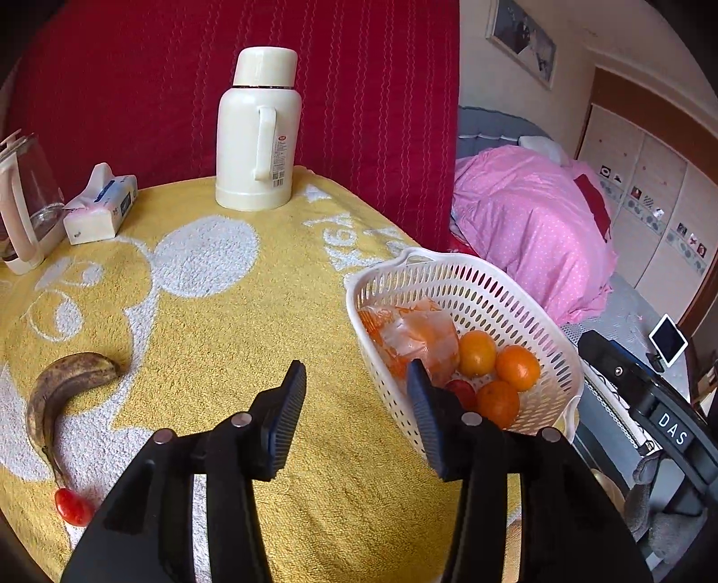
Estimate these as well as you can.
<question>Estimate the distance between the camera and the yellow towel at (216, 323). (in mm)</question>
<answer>214 millimetres</answer>
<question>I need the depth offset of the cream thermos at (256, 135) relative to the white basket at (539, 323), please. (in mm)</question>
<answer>92 millimetres</answer>
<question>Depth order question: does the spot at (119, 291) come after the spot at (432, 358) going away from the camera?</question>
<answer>Yes</answer>
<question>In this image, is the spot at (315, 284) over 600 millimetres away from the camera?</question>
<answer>No</answer>
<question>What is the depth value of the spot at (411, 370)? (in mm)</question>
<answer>110 millimetres</answer>
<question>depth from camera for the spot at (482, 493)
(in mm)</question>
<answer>46 millimetres</answer>
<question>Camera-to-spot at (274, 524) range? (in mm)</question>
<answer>114 millimetres</answer>
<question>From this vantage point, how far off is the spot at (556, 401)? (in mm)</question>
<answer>155 millimetres</answer>
